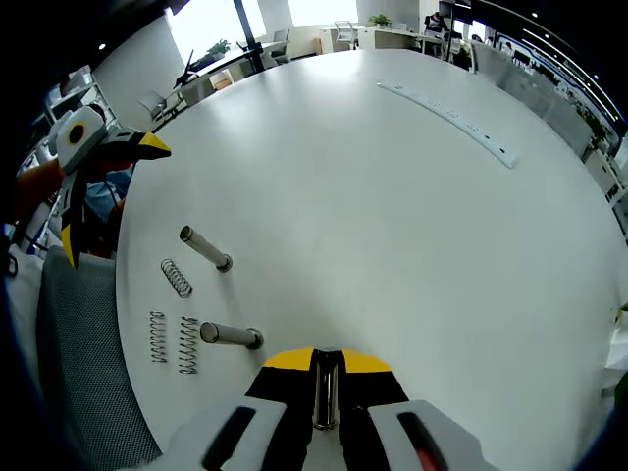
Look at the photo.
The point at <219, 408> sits 0.049 meters from the camera.
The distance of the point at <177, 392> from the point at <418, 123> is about 0.444 meters.
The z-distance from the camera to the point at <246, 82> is 0.440 meters.
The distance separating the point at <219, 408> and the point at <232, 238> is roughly 0.165 meters.
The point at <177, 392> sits 0.128 meters from the camera.
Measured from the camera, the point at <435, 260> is 0.157 meters away.
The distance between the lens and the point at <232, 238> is 0.190 meters.
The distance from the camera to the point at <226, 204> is 0.212 meters.
